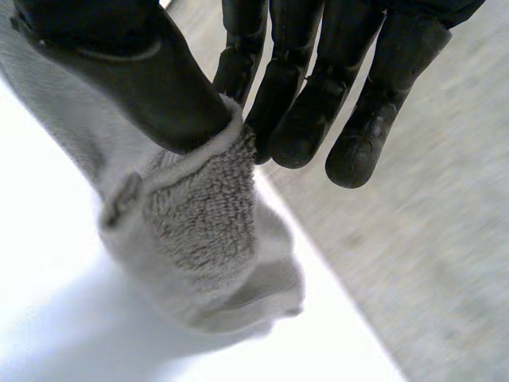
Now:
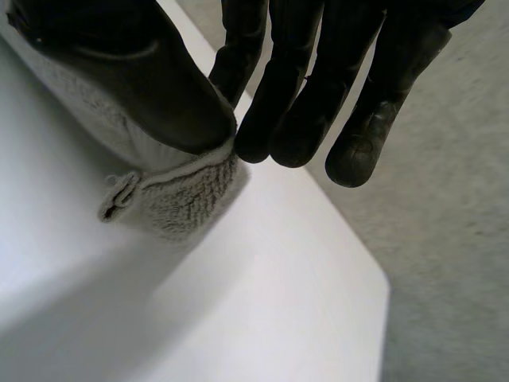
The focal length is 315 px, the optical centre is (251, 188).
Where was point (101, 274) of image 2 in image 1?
out of view
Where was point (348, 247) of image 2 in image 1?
out of view
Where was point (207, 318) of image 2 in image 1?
out of view
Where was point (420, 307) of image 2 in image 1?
out of view
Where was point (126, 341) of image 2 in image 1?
out of view
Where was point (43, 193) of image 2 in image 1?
out of view
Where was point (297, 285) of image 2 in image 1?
out of view
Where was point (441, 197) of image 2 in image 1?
out of view
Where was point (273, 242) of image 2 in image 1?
out of view
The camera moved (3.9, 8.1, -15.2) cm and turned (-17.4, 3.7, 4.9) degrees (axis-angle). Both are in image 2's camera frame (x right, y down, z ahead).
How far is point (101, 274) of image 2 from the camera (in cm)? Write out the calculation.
Same point in image 1: out of view, so can't triangulate
Depth by eye ~ 25.6 cm
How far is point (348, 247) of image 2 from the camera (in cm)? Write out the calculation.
Same point in image 1: out of view, so can't triangulate
Depth by eye ~ 66.2 cm
